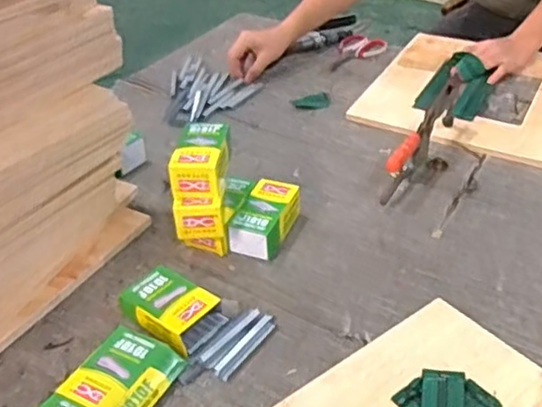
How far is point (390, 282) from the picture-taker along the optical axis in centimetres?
87.1

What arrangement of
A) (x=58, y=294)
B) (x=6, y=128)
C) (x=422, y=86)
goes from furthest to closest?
(x=422, y=86)
(x=58, y=294)
(x=6, y=128)

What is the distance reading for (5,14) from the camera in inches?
28.88

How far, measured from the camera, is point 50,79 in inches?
32.11

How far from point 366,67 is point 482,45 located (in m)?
0.241

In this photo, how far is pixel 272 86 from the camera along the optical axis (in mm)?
1348

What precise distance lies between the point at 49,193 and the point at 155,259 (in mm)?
179

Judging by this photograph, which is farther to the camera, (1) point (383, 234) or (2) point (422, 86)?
(2) point (422, 86)

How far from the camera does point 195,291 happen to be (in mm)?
826

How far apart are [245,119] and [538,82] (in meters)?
0.589

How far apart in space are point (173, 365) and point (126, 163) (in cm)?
45.0

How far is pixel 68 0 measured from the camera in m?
0.811

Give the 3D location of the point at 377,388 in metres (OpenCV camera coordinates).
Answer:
(0.118, 0.204, 0.718)

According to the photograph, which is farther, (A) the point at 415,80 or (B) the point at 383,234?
(A) the point at 415,80

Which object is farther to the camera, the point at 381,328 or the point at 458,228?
the point at 458,228

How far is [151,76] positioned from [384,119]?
1.667 feet

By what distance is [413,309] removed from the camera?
2.693ft

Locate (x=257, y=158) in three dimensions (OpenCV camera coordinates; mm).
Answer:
(-23, -78, 1146)

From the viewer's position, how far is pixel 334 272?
88.9cm

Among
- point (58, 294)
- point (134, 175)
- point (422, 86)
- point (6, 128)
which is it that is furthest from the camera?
point (422, 86)

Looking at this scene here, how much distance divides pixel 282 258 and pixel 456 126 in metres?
0.466

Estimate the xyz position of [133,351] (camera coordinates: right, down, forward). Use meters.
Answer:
(-0.161, 0.172, 0.765)

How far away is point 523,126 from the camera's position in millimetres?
1177
